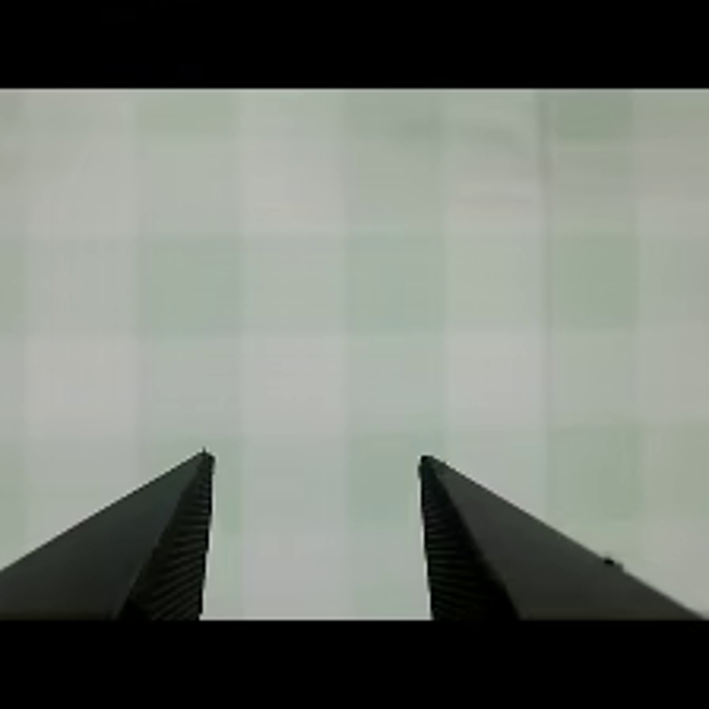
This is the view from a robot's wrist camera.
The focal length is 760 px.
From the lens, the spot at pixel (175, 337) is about two hundred eighty-five millimetres away.
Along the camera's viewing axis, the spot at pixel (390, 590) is two hundred ninety-one millimetres out.
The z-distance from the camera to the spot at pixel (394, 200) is two hundred ninety-three millimetres.
